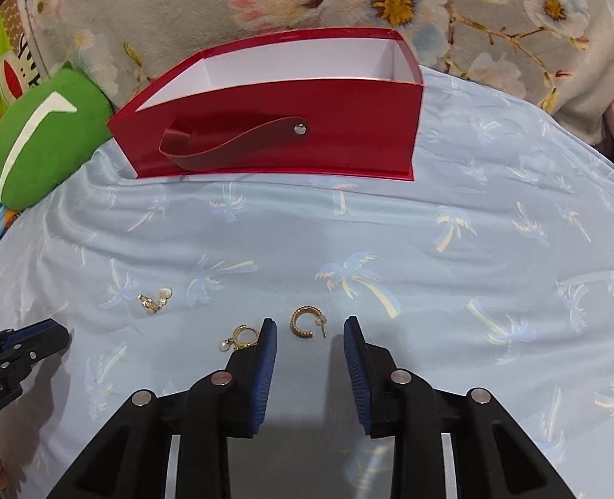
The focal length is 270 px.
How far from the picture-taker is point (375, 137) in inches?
7.97

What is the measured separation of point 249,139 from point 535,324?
252 mm

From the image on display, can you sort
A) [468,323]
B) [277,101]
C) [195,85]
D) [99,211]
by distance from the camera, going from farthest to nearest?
[195,85], [99,211], [277,101], [468,323]

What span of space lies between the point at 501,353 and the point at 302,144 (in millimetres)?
216

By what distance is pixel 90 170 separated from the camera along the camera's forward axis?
34.2 centimetres

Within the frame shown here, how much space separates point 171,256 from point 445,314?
7.53 inches

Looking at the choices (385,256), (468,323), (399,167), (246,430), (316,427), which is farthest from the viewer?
(399,167)

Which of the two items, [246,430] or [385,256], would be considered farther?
[385,256]

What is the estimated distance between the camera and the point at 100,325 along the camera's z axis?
14.8 centimetres

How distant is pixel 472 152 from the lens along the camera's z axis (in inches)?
10.15

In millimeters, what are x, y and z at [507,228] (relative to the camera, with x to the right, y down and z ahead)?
(167, -20, 179)

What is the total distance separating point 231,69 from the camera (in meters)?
0.38

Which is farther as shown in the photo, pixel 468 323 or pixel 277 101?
pixel 277 101

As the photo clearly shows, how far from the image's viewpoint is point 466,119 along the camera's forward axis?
28.8cm

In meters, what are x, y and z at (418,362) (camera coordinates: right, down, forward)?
(0.057, 0.057, 0.120)

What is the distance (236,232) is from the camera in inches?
7.74

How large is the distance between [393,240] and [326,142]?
102 mm

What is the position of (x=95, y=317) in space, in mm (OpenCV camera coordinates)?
(-161, 49, 152)

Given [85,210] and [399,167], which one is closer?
[399,167]

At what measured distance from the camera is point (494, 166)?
23.9 cm

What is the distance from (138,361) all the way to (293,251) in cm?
12.4

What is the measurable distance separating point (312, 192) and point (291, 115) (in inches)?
2.66

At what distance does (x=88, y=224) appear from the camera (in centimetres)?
23.8
